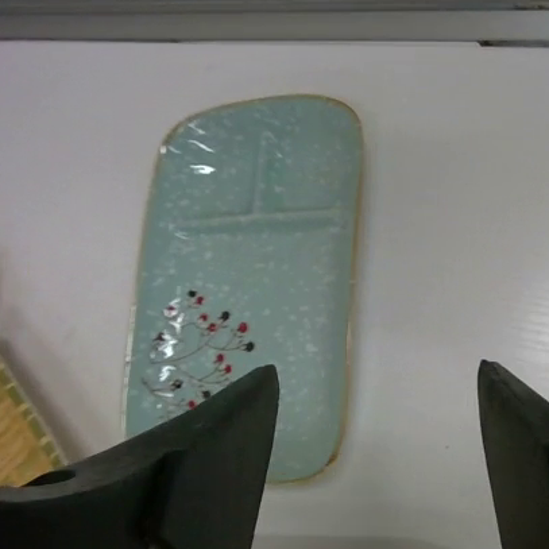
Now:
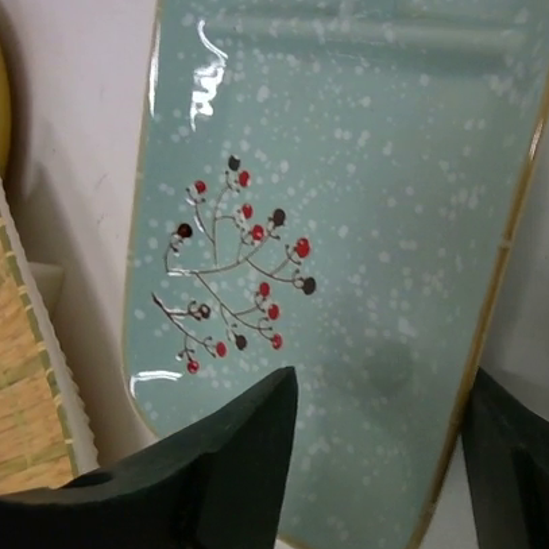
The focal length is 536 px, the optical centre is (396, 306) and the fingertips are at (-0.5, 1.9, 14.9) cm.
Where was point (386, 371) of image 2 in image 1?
[304, 374]
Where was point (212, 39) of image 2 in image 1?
[177, 232]
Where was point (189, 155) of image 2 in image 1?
[164, 293]
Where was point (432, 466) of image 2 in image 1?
[339, 397]
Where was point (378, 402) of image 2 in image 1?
[302, 393]
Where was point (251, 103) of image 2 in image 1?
[201, 260]
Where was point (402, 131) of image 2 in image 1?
[291, 257]
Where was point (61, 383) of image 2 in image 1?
[64, 461]
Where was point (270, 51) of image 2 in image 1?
[211, 234]
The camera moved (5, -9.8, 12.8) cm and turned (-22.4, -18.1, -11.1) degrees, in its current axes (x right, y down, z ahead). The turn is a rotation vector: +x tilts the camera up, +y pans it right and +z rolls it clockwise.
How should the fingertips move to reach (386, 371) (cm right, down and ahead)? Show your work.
Same point in image 1: (304, 374)
Lens distortion: small
Without the rotation = (304, 374) rotated by (22.4, 18.1, 11.1) degrees = (485, 158)
Parallax in y = 158 - 371 = -213 px
Pixels from centre = 158 - 306 = -148 px
Depth = (focal length * move down - pixels from centre * move ahead) / parallax = (536 * (-9.8) - (-148) * 12.8) / (-213) = (-5252.8 - (-1894.4)) / (-213) = -3358.4 / (-213) = 15.8 cm
Right of the camera = (x - centre x) * depth / focal length = (386 - 396) * 15.8 / 536 = -0.3 cm
Down from the camera = (y - centre y) * depth / focal length = (371 - 306) * 15.8 / 536 = 1.9 cm
From the fingertips = (right, down, depth) - fingertips = (-0.3, 1.9, 15.8) - (-0.5, 1.9, 14.9) = (0.2, 0.0, 0.9) cm
Between the fingers? maybe
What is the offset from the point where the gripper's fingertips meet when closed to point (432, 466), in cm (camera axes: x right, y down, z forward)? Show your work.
Same point in image 1: (339, 397)
Lens distortion: small
Without the rotation = (339, 397) rotated by (22.4, 18.1, 11.1) degrees = (516, 188)
Parallax in y = 188 - 466 = -278 px
Pixels from centre = 188 - 306 = -118 px
Depth = (focal length * move down - pixels from centre * move ahead) / parallax = (536 * (-9.8) - (-118) * 12.8) / (-278) = (-5252.8 - (-1510.4)) / (-278) = -3742.4 / (-278) = 13.5 cm
Right of the camera = (x - centre x) * depth / focal length = (432 - 396) * 13.5 / 536 = 0.9 cm
Down from the camera = (y - centre y) * depth / focal length = (466 - 306) * 13.5 / 536 = 4.0 cm
From the fingertips = (right, down, depth) - fingertips = (0.9, 4.0, 13.5) - (-0.5, 1.9, 14.9) = (1.4, 2.1, -1.4) cm
Between the fingers? maybe
